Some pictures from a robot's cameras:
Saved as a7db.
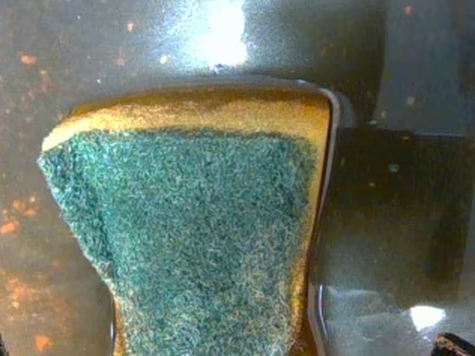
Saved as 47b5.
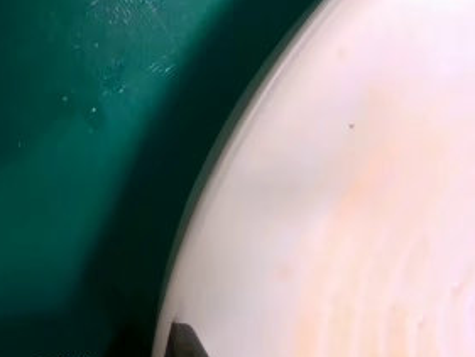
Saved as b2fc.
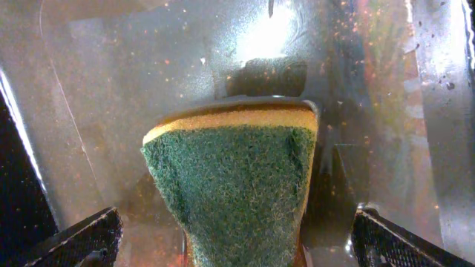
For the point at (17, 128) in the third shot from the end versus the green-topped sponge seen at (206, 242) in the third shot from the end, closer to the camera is the green-topped sponge seen at (206, 242) in the third shot from the end.
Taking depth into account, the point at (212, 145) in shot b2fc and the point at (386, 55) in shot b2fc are 7 cm apart.
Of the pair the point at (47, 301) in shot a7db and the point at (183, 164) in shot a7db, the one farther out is the point at (47, 301) in shot a7db.
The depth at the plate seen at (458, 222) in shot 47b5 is 12 cm.
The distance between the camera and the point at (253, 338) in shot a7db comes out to 10 cm.
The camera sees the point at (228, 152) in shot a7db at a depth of 8 cm.
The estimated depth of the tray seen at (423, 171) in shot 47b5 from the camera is 11 cm.
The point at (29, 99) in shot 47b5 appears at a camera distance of 8 cm.
